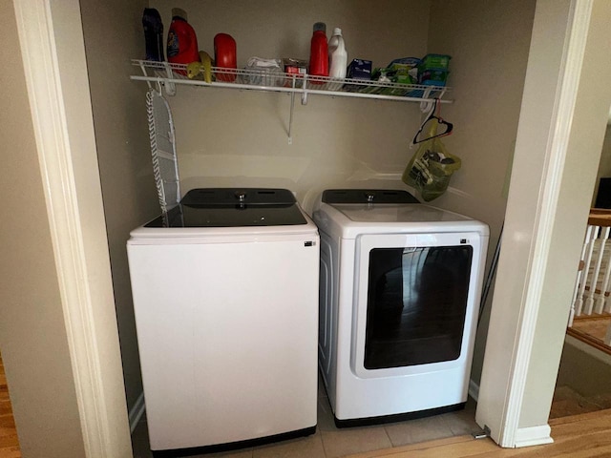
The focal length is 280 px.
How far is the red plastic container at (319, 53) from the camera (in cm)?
143.0
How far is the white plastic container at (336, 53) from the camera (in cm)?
146.5
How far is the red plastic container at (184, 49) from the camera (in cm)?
137.3
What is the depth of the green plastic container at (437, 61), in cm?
161.4
